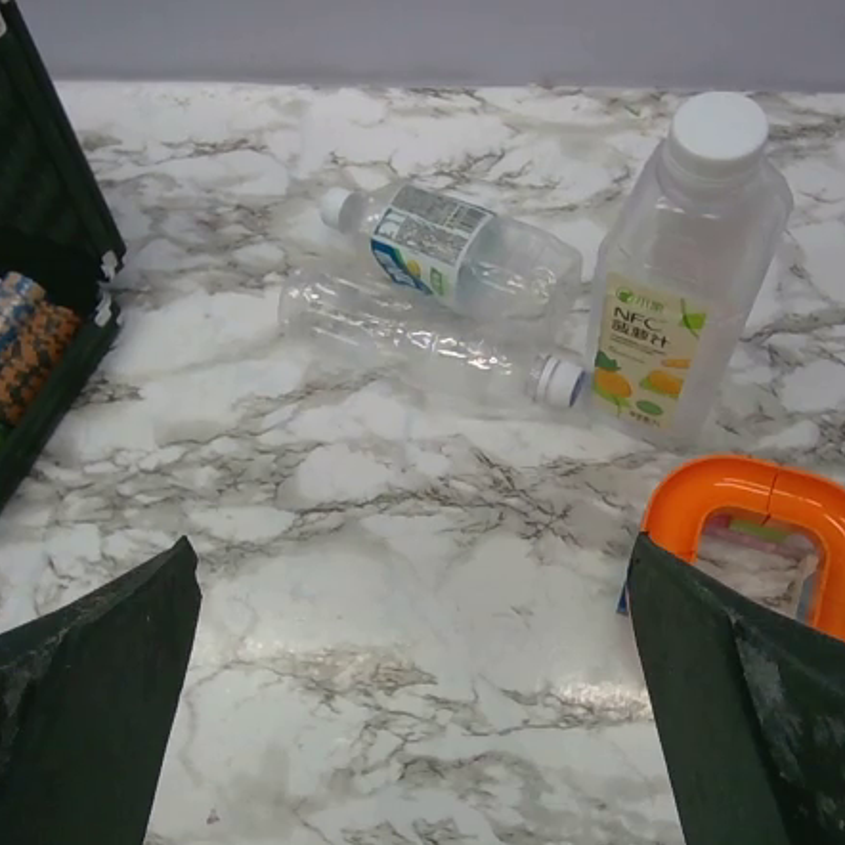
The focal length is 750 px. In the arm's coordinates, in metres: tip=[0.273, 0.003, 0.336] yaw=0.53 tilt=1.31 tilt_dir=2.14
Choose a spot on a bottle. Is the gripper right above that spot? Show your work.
Bottle: pixel (687, 253)
Going straight down, the gripper lands at: (507, 727)
Error right in the picture ≈ 0.098 m
Error up in the picture ≈ 0.180 m
Picture right, in the arm's axes = (cos(yaw), sin(yaw)) = (cos(0.53), sin(0.53)) = (0.863, 0.506)
Picture up, in the arm's axes = (-sin(yaw), cos(yaw)) = (-0.506, 0.863)
Move = error right * picture right + error up * picture up = 0.098 * (0.863, 0.506) + 0.180 * (-0.506, 0.863) = (-0.007, 0.205) m
New position = tip + move = (0.273, 0.003) + (-0.007, 0.205) = (0.266, 0.208) m
Length of the move = sqrt((-0.007)^2 + 0.205^2) = 0.205 m
Lined up (within 0.02 m)? 0.205 >= 0.02, so no
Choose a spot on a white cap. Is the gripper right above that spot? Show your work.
White cap: pixel (719, 129)
Going straight down, the gripper lands at: (507, 727)
Error right in the picture ≈ 0.108 m
Error up in the picture ≈ 0.206 m
Picture right, in the arm's axes = (cos(yaw), sin(yaw)) = (cos(0.53), sin(0.53)) = (0.863, 0.506)
Picture up, in the arm's axes = (-sin(yaw), cos(yaw)) = (-0.506, 0.863)
Move = error right * picture right + error up * picture up = 0.108 * (0.863, 0.506) + 0.206 * (-0.506, 0.863) = (-0.011, 0.232) m
New position = tip + move = (0.273, 0.003) + (-0.011, 0.232) = (0.262, 0.235) m
Length of the move = sqrt((-0.011)^2 + 0.232^2) = 0.232 m
Lined up (within 0.02 m)? 0.232 >= 0.02, so no
